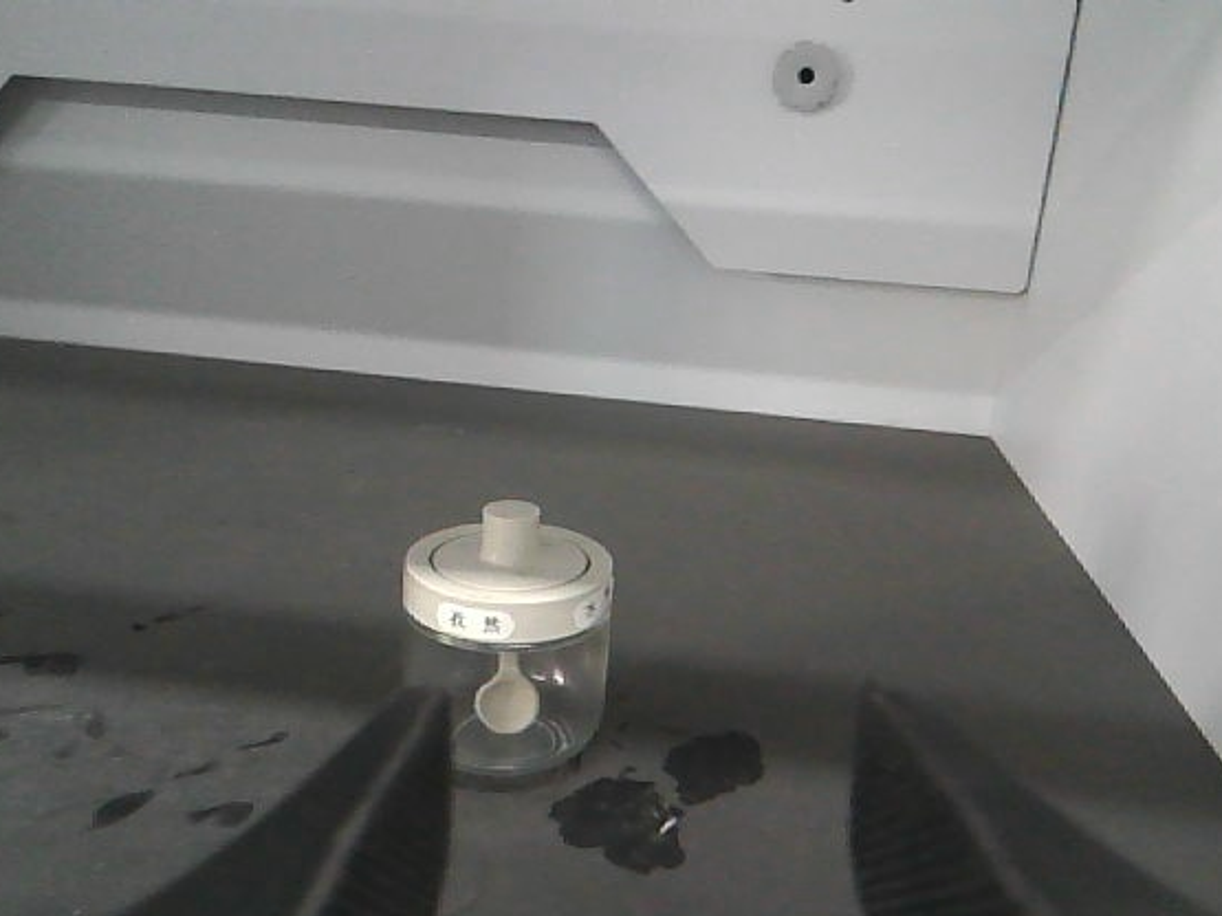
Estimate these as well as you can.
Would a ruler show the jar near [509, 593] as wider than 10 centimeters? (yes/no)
No.
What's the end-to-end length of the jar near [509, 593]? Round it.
Around 11 centimeters long.
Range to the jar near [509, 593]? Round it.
Roughly 39 centimeters.
